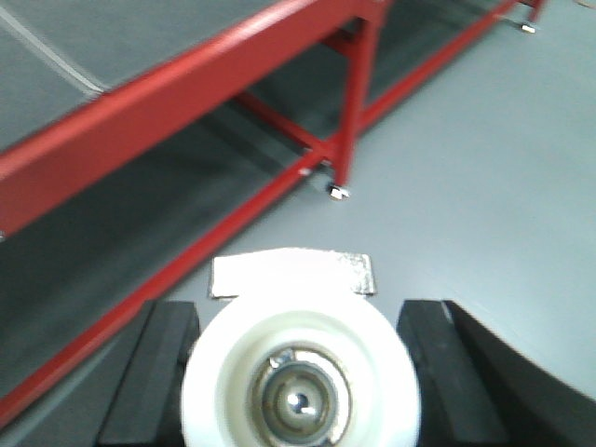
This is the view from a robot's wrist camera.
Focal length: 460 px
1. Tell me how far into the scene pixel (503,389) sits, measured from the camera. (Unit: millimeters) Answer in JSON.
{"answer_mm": 85}
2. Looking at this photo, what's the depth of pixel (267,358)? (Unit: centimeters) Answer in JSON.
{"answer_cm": 10.3}
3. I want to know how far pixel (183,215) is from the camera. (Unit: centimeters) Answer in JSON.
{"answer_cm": 142.4}
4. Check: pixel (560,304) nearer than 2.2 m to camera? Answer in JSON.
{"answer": true}
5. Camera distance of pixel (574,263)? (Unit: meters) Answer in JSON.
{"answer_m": 1.355}
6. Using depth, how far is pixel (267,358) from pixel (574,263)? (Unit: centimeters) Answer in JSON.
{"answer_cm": 149.9}
